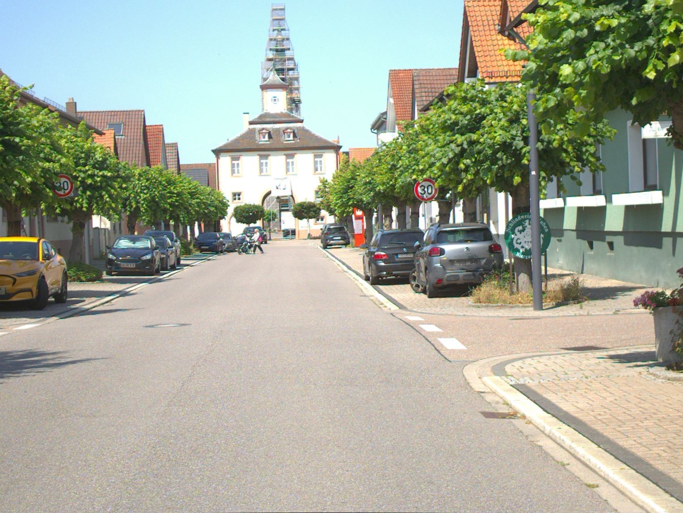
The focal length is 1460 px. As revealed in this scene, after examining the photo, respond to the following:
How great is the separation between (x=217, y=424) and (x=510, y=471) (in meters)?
2.87

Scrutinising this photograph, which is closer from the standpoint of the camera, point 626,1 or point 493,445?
point 493,445

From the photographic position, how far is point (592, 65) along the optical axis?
550 inches

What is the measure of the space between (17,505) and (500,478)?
9.71ft

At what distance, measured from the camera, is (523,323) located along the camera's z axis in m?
22.9

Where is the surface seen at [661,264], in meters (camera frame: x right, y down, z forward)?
(6.85, 0.17, 31.37)

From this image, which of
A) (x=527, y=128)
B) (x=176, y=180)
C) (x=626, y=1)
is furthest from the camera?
(x=176, y=180)

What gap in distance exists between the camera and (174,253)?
58.7 metres

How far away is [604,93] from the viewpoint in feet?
43.7

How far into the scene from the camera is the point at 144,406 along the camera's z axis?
12806 mm

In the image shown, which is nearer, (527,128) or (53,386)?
(53,386)

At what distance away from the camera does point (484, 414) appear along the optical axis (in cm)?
1269

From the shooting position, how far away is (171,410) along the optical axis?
12362 millimetres

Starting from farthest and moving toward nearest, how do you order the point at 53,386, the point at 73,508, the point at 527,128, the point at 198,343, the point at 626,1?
the point at 527,128, the point at 198,343, the point at 53,386, the point at 626,1, the point at 73,508

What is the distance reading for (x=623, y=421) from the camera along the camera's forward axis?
11509 millimetres

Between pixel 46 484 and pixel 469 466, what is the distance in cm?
271

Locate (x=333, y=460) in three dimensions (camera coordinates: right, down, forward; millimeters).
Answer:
(-53, 1349, 9750)

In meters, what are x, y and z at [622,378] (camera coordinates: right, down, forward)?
(2.79, 1.19, 14.54)

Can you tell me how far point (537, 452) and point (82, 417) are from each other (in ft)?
13.2

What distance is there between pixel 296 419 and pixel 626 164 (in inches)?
935

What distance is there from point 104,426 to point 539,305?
17169 millimetres

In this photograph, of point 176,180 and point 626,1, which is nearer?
point 626,1

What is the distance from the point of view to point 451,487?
8.78 m
